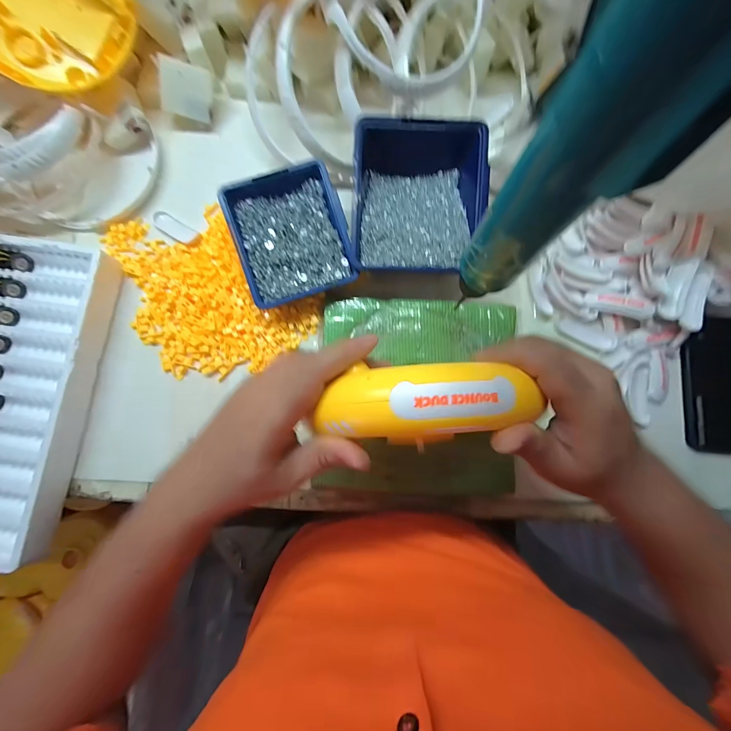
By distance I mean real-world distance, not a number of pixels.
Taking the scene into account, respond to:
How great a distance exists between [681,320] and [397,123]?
379mm

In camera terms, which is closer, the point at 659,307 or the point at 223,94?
the point at 659,307

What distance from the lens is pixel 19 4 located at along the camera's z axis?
34.8 cm

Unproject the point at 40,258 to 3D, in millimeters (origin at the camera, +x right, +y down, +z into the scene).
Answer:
(-383, -126, 378)

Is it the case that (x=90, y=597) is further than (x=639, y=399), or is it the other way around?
(x=639, y=399)

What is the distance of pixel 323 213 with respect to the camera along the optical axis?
1.218 ft

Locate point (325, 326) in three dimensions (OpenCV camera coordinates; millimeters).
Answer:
(-47, -46, 378)

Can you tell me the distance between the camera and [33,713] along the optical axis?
0.199 m

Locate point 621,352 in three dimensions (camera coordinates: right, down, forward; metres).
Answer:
(0.303, -0.015, 0.381)

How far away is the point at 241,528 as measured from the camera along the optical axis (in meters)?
0.436

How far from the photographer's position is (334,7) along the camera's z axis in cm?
30.3

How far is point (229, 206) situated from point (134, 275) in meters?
0.155

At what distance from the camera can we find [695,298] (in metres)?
0.357

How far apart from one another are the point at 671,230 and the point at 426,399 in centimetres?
39.1

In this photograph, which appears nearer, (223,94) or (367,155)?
(367,155)

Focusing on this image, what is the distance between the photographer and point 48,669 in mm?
203

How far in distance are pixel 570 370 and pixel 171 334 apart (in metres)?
0.400

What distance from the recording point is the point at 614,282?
14.97 inches

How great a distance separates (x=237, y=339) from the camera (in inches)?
14.89

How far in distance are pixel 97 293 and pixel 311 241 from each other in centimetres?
25.0

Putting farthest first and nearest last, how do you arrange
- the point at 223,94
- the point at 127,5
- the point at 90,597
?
the point at 223,94, the point at 127,5, the point at 90,597

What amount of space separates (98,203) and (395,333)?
1.399 ft

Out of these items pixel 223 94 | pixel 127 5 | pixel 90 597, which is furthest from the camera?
pixel 223 94
